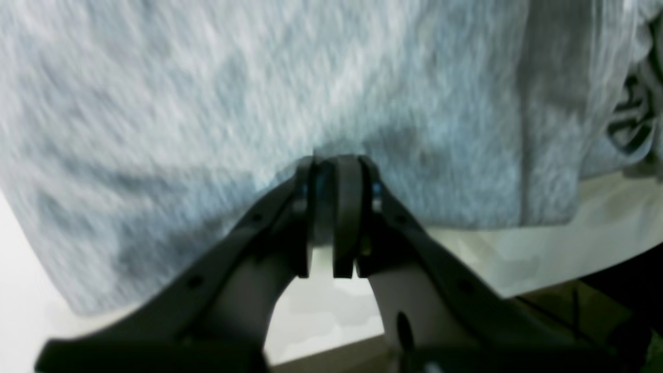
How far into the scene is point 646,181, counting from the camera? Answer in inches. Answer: roughly 7.2 in
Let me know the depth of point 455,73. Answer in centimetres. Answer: roughly 12.5 cm
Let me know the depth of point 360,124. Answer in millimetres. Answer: roughly 126 mm
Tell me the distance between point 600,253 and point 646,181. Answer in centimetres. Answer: roughly 5.5 cm
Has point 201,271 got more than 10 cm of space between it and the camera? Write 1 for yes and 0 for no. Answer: 0
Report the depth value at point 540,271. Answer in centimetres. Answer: roughly 19.2 cm
